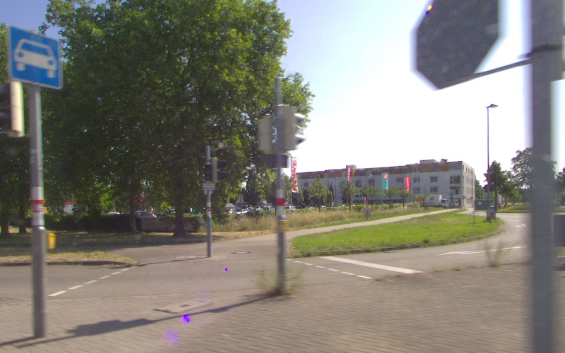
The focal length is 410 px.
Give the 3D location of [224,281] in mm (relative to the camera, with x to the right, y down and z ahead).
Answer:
(-1291, 2216, 8752)

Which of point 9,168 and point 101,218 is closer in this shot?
point 9,168

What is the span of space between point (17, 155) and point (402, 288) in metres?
30.5

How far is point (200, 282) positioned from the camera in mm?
8579

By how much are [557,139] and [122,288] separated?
7.50 meters

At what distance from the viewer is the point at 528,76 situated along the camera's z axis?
2.88 m

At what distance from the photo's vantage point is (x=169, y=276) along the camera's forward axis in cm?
967

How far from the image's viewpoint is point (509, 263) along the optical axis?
10325 millimetres

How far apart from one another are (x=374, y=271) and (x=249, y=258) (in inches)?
188

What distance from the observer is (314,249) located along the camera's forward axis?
47.5 ft

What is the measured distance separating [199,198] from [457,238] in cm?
1272

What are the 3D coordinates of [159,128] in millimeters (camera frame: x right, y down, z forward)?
(-7006, -2609, 23164)

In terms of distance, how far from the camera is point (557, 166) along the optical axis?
2.90 meters

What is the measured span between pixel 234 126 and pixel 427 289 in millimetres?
17501

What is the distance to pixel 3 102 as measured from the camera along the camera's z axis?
4.65 m

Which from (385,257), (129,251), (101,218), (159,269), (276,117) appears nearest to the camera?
(276,117)

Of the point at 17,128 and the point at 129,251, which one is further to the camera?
the point at 129,251

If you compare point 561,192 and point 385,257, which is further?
point 385,257

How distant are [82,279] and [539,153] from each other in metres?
9.29

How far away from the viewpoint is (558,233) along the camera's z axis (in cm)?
288

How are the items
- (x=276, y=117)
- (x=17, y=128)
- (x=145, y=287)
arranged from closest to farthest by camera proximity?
(x=17, y=128), (x=276, y=117), (x=145, y=287)

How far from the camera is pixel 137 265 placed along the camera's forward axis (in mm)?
11798

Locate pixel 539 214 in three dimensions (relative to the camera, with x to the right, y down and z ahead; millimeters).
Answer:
(1795, 260, 2925)
